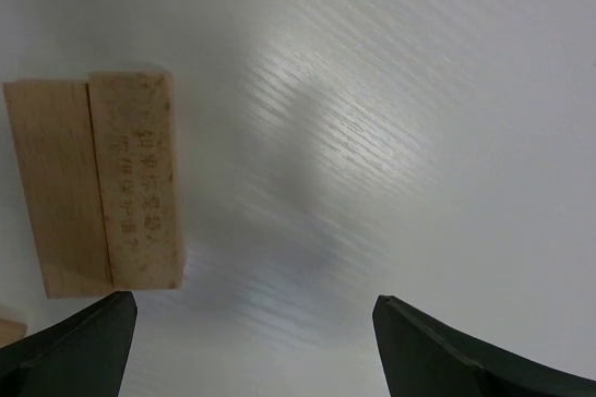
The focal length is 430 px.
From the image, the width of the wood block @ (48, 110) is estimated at 2.3 centimeters.
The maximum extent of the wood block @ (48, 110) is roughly 7.3 centimeters.
